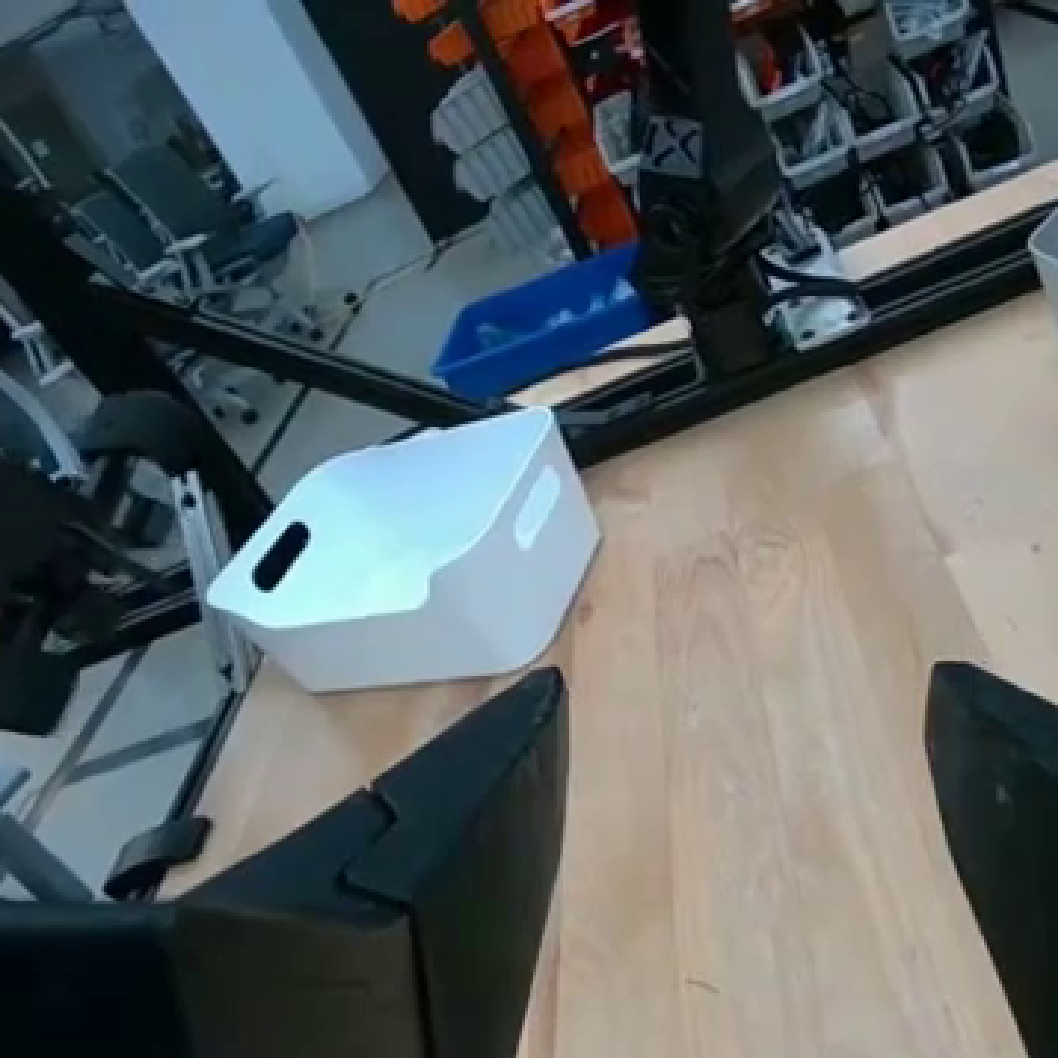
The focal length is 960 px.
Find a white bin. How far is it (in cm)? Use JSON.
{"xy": [407, 534], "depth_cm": 61.0}
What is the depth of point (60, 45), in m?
4.562
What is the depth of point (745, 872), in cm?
34.9
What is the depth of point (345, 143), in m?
4.836
